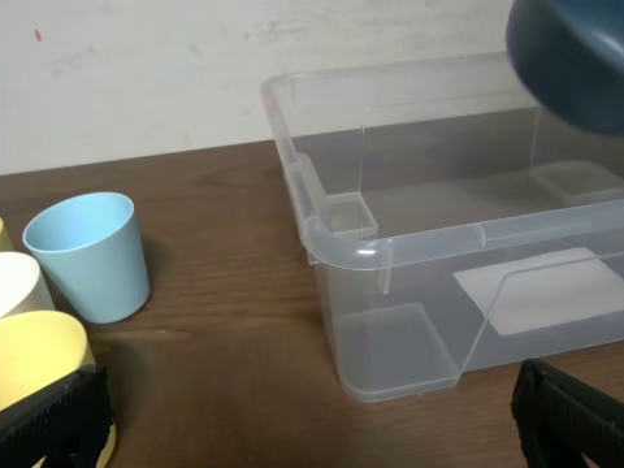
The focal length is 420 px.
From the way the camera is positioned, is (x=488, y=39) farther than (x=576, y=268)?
Yes

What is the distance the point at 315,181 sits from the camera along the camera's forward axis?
22.7 cm

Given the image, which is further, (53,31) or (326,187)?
(53,31)

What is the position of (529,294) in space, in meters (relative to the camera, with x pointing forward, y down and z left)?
(0.227, 0.032, -0.116)

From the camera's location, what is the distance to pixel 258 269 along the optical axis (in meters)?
0.379

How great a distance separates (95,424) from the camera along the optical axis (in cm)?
8.8

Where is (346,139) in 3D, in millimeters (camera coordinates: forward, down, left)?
(423, -94, -34)

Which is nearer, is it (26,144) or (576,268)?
(576,268)

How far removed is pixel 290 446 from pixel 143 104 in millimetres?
470

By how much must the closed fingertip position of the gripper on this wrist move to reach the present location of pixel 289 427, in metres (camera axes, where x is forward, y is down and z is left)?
(0.163, 0.085, 0.011)

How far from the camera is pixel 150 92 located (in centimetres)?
54.1

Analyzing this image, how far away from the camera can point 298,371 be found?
29.0cm

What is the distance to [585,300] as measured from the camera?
0.245m

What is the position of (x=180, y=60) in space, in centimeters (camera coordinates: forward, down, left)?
(52.6, -21.8, 16.6)

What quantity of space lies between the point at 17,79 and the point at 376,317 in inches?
21.25

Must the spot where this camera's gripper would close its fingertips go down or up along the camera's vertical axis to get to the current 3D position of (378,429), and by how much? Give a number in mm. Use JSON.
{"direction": "down", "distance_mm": 84}

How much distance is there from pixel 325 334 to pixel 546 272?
157mm

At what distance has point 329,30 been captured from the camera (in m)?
0.537

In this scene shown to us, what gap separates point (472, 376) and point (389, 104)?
0.848 ft

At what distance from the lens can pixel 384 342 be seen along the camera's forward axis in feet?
0.752

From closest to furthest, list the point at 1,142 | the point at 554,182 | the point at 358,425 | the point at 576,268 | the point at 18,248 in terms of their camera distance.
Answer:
the point at 576,268 → the point at 358,425 → the point at 18,248 → the point at 554,182 → the point at 1,142

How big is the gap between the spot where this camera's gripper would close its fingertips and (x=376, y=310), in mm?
121

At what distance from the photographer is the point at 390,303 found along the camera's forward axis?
208 millimetres

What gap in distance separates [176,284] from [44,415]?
0.307 metres

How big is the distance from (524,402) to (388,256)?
101mm

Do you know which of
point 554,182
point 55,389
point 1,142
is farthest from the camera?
point 1,142

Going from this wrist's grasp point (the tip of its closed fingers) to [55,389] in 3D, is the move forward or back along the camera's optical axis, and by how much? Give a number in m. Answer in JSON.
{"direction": "back", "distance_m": 0.018}
